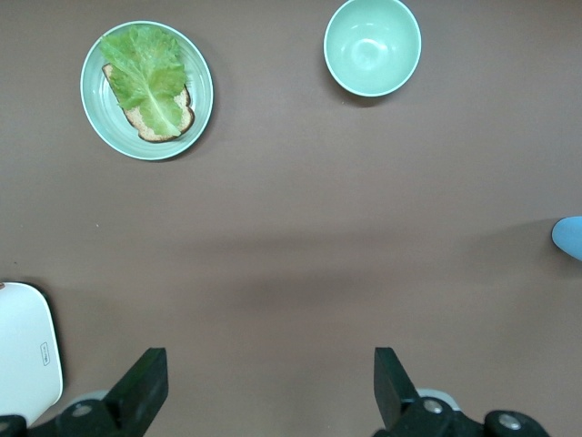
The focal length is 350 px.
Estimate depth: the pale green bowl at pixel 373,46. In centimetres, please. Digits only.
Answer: 51.6
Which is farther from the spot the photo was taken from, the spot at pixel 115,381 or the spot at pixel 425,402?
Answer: spot at pixel 115,381
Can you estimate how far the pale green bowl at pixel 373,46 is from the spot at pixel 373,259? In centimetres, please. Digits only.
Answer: 32.8
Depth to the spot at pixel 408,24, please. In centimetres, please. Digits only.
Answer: 48.5
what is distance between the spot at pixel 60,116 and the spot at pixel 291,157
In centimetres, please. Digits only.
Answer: 37.3
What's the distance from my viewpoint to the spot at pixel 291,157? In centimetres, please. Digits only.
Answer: 56.3
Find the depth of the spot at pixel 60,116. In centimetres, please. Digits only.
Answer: 55.5
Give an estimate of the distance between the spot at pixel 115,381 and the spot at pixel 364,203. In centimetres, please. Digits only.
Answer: 54.6
